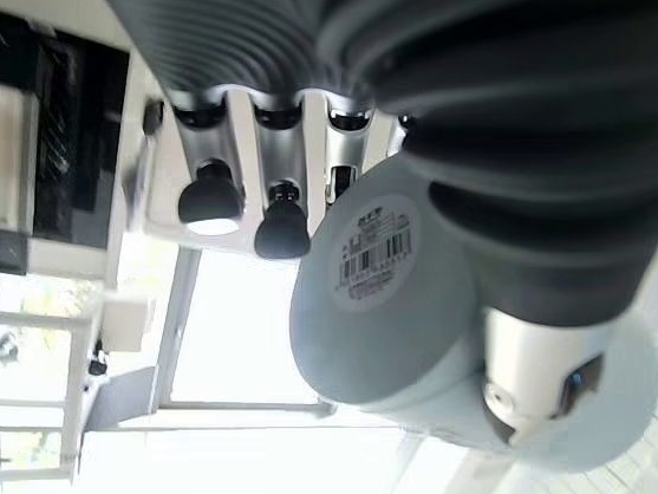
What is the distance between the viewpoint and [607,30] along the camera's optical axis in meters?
0.043

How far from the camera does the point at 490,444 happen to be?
3.77 inches

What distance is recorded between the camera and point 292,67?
0.085 m

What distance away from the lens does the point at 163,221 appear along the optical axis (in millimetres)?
1633

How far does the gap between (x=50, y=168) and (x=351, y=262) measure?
3.908ft

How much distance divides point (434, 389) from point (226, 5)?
0.086 meters

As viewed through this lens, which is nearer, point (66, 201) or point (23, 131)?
point (23, 131)

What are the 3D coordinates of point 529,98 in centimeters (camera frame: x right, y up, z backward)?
(2.7, 2.0, -4.9)

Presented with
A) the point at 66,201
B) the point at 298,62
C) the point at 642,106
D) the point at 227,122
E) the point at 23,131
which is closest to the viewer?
the point at 642,106

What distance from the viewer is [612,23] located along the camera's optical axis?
0.043m

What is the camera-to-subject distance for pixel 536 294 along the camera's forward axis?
6.2 cm

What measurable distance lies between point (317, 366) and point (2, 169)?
36.35 inches

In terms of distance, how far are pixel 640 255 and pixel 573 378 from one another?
3.1cm

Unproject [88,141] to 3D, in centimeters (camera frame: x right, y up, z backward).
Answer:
(-63.3, 27.6, -102.1)

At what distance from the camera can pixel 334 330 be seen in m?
0.107

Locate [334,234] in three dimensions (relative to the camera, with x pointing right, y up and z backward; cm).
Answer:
(0.2, 0.4, -12.6)

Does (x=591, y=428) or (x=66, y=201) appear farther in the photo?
(x=66, y=201)

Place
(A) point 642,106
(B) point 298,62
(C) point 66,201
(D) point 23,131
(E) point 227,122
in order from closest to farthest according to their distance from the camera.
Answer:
(A) point 642,106
(B) point 298,62
(E) point 227,122
(D) point 23,131
(C) point 66,201

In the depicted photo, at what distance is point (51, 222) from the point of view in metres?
1.067

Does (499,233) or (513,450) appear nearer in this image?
(499,233)

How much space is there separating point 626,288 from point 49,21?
1.231m

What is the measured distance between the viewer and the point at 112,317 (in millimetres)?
1326

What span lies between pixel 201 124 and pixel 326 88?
42mm
